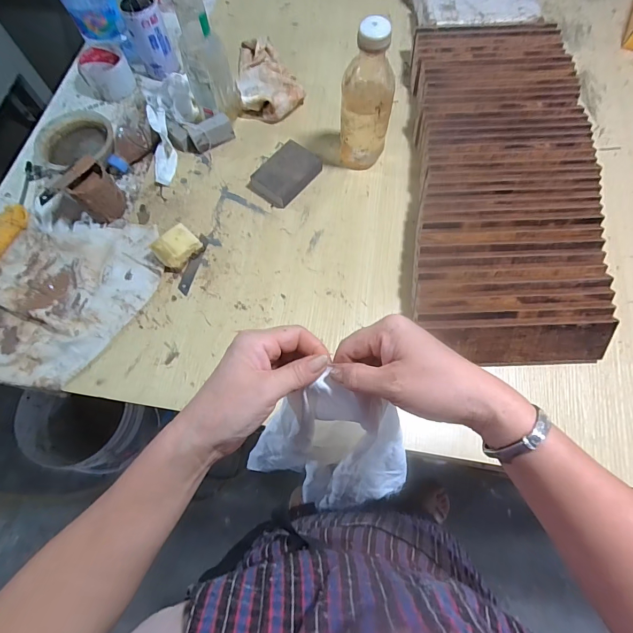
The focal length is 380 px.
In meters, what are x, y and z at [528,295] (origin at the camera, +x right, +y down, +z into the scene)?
(0.270, -0.027, 0.480)

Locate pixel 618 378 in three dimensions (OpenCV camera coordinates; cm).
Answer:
(39.6, 8.1, 49.3)

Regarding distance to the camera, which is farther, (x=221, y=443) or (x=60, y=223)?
(x=60, y=223)

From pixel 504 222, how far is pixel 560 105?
0.25 metres

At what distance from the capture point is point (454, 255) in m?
0.50

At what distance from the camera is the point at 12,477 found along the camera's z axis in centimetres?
126.7

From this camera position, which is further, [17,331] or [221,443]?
[17,331]

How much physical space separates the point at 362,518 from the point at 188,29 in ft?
2.17

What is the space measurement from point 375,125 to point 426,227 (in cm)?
16.5

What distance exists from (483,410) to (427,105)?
0.55m

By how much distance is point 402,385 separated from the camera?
0.26m

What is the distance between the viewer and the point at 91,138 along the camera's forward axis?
66.2cm

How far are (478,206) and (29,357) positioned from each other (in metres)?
0.65

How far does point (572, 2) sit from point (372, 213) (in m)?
0.67

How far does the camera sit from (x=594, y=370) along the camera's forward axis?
49.7 centimetres

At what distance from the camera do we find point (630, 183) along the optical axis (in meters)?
0.61

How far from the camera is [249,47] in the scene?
702 millimetres

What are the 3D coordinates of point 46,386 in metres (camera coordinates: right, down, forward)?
(-0.359, 0.093, 0.500)

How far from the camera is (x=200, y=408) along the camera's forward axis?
27.0 cm

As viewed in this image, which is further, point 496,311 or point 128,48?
point 128,48

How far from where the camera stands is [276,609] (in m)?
0.22

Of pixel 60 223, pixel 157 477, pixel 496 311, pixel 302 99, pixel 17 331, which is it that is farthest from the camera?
pixel 302 99

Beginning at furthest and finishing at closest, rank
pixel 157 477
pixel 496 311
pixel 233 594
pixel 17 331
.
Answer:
pixel 17 331
pixel 496 311
pixel 157 477
pixel 233 594
